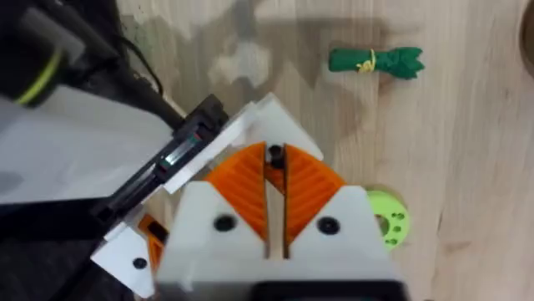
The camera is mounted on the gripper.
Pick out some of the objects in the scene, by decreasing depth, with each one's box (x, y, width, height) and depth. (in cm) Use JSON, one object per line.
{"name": "lime green plastic disc", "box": [367, 190, 43, 59], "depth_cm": 38.8}
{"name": "green cloth bundle", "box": [329, 47, 96, 32], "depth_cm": 32.3}

